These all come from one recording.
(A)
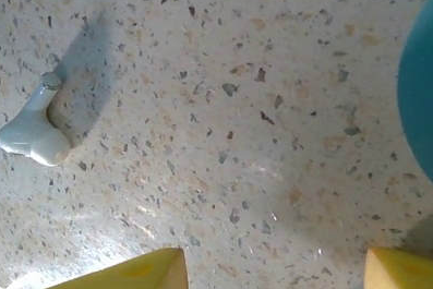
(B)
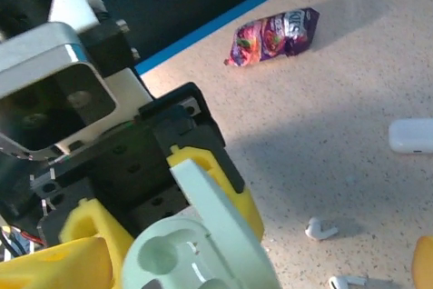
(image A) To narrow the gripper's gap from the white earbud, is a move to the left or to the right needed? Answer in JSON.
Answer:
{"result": "left"}
